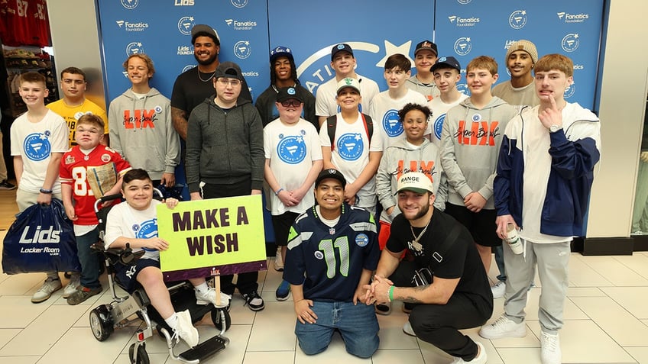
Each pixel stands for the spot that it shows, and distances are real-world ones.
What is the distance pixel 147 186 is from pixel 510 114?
2.55 meters

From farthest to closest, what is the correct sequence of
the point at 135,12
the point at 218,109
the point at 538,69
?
the point at 135,12
the point at 218,109
the point at 538,69

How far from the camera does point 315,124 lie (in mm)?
3965

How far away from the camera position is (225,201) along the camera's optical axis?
2.85 m

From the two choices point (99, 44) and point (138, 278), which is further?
point (99, 44)

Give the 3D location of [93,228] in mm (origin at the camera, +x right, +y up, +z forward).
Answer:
(-1844, -373, 3502)

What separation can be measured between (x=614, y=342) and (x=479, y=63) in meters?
2.08

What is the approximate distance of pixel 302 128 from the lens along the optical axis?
11.3 ft

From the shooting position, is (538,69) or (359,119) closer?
(538,69)

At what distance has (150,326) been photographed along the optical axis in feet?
8.65

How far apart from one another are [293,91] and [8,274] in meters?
3.03

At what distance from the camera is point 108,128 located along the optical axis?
390 cm

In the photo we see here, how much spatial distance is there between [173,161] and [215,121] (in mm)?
870

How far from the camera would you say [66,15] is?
4.17 metres

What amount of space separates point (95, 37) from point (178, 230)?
2.52 metres

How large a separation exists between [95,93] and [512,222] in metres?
3.88

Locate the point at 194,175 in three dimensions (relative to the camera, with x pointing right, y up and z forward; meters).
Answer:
(-0.98, 0.05, 3.33)

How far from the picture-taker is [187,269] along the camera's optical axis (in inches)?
111

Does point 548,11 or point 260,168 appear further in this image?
point 548,11

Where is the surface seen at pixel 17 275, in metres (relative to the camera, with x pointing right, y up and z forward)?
(-2.93, -0.90, 4.20)

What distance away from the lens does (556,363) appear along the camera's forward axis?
2656 millimetres

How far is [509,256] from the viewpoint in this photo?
9.48 ft

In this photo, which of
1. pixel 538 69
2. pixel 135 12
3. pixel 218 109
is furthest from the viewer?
pixel 135 12
